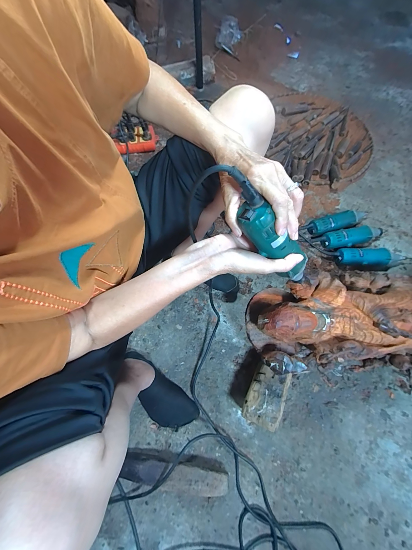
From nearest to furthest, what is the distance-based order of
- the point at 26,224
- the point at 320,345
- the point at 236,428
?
the point at 26,224, the point at 320,345, the point at 236,428

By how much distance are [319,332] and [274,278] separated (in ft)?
0.890

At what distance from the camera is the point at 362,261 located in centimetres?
66.2

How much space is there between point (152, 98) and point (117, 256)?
9.70 inches

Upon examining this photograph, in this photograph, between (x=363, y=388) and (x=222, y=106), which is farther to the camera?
(x=363, y=388)

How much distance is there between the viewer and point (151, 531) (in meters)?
0.457

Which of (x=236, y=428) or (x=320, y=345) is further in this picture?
(x=236, y=428)

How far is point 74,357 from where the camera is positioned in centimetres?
27.7

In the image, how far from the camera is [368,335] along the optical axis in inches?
16.55

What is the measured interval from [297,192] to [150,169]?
293mm

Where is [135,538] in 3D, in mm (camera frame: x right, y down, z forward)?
(-143, 533, 453)

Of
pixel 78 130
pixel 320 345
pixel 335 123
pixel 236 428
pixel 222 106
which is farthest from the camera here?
pixel 335 123

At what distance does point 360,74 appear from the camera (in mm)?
1160

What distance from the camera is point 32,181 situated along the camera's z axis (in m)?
0.202

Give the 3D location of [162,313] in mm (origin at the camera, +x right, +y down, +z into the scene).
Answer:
(-125, 109, 635)

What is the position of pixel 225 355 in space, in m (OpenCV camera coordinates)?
(0.052, 0.214, 0.595)

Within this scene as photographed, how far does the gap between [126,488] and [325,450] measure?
1.467 ft

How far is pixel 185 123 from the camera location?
33.2cm

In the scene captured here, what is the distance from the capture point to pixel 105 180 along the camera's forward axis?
30.4cm

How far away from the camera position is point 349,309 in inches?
16.87

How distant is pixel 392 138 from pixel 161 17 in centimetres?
124.0

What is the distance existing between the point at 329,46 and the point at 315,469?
1848 mm

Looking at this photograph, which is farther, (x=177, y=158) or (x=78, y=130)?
(x=177, y=158)
